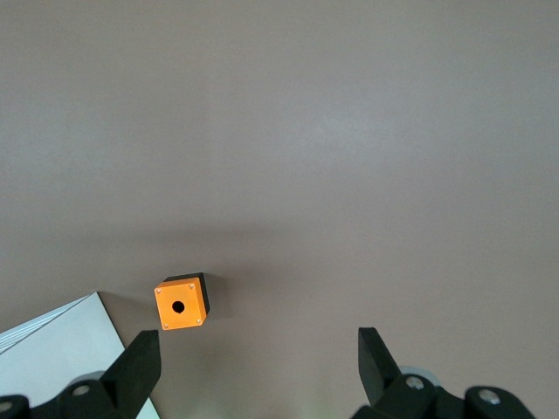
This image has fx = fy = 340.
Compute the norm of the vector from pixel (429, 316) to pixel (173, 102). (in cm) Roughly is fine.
62 cm
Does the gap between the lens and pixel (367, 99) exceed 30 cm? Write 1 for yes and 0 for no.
1
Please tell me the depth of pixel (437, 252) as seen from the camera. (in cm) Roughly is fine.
62 cm
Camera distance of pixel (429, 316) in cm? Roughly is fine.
64 cm
